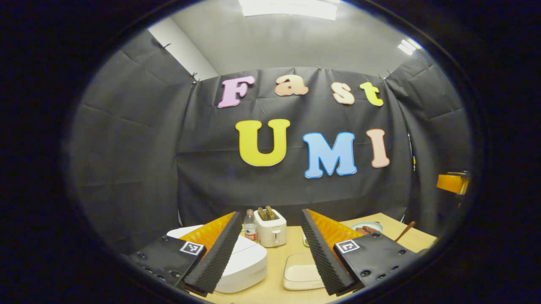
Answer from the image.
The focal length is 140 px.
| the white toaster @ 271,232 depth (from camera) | 525 millimeters |
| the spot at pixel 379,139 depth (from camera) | 712 millimeters |
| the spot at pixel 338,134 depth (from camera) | 786 millimeters |
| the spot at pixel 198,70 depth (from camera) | 1718 millimeters |
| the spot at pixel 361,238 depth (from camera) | 63 millimeters |
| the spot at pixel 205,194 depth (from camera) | 836 millimeters |
